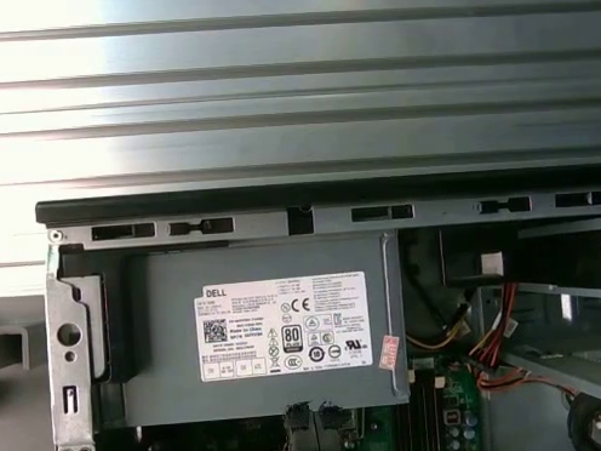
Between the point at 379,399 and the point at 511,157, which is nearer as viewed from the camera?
the point at 379,399

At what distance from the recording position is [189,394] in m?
0.207

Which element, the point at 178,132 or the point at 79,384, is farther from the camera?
the point at 178,132

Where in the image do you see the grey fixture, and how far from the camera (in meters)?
(7, 347), 0.324 meters

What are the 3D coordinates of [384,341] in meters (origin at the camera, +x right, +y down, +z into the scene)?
(0.038, 0.052, 0.215)

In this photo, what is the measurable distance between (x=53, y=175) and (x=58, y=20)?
0.122 m

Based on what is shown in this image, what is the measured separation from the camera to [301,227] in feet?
0.682

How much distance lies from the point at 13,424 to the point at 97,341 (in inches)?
8.76

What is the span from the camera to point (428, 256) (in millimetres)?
372

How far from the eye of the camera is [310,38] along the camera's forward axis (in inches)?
15.29

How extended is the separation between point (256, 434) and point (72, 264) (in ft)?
0.675

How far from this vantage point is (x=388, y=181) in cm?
21.2

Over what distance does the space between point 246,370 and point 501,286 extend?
236 millimetres

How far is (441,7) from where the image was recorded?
398mm

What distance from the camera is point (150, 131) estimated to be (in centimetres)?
37.3

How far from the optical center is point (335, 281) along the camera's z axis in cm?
21.6

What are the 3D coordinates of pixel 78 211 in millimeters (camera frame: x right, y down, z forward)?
(-94, -6, 198)

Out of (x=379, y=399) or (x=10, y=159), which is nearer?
(x=379, y=399)
